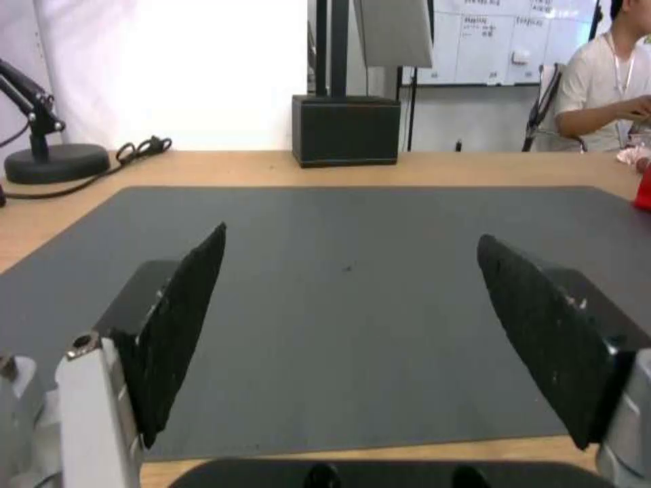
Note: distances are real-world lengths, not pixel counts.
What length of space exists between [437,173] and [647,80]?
2.057 m

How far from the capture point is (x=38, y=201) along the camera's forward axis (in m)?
0.469

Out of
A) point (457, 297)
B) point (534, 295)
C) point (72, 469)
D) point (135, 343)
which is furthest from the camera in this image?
point (457, 297)

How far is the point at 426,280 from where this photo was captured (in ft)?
1.047

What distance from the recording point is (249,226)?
0.410 meters

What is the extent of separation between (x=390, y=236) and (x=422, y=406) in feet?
0.683

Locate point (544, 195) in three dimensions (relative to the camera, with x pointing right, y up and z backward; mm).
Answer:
(362, 59, -536)

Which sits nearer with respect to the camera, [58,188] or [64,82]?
[58,188]

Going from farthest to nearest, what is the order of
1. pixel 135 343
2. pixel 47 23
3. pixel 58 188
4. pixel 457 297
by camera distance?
1. pixel 47 23
2. pixel 58 188
3. pixel 457 297
4. pixel 135 343

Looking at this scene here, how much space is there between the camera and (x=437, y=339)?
253mm

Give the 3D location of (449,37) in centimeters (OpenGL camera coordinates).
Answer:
(102.5, 126.1, -267.0)

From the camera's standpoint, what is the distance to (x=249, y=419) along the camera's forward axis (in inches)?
7.68

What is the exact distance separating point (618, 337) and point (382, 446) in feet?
0.438

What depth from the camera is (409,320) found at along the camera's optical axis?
27.0 centimetres

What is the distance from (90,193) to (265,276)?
0.362 m

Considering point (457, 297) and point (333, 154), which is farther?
point (333, 154)

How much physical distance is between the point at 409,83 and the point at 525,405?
279.2cm

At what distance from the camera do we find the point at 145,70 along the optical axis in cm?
70.8

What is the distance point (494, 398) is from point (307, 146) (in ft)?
1.609

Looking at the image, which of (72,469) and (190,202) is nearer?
(72,469)

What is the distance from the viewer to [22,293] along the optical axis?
284 millimetres

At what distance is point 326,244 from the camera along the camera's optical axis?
0.375m

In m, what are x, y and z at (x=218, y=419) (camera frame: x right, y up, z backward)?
(-0.063, -0.079, -0.195)
